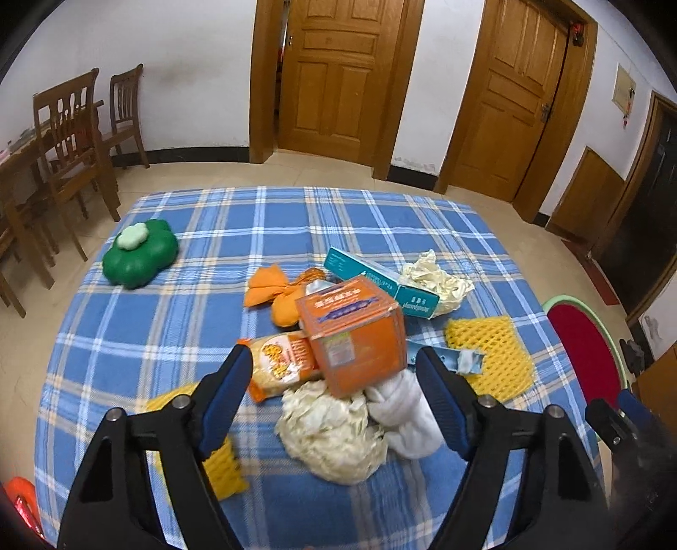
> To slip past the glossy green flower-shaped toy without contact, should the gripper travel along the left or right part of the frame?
right
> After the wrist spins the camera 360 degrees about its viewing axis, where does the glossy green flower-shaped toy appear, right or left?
left
